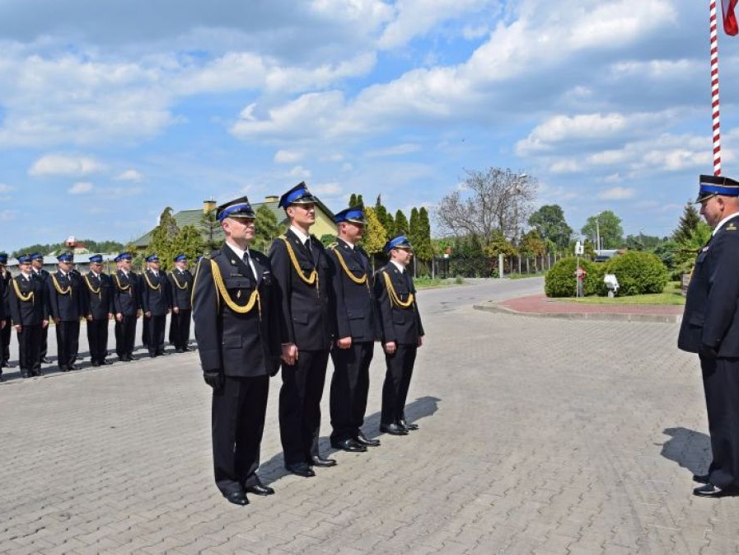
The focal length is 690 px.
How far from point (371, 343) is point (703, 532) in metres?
2.87

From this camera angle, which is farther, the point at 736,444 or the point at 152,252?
the point at 152,252

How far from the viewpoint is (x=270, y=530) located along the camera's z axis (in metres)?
4.18

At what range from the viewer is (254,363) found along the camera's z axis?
4.71 m

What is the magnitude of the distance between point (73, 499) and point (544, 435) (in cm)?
404

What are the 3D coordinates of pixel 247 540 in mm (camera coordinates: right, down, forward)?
(-715, 1542, 4028)

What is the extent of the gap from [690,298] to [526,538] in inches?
85.7

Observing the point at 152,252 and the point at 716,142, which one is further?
the point at 152,252

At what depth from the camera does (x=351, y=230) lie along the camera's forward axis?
604 cm

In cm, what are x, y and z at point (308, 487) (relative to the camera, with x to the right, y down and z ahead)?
(-45, 153, 503)

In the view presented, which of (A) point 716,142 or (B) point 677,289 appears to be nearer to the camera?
(A) point 716,142

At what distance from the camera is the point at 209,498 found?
4.80 meters

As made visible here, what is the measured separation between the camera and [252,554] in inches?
150

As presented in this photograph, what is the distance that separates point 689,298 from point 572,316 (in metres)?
13.4

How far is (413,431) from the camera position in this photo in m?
6.64

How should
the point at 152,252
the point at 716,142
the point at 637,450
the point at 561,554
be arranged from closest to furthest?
the point at 561,554, the point at 637,450, the point at 716,142, the point at 152,252

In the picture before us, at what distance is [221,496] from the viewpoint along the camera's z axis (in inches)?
191

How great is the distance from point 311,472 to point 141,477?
4.31 feet

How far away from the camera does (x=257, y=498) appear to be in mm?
4808

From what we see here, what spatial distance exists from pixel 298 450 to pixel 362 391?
0.98 metres

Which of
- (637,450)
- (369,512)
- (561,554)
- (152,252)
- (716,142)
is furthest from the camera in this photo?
(152,252)

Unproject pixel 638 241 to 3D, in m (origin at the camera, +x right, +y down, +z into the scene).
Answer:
(24.58, -3.32, 63.69)

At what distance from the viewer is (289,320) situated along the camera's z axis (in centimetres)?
518
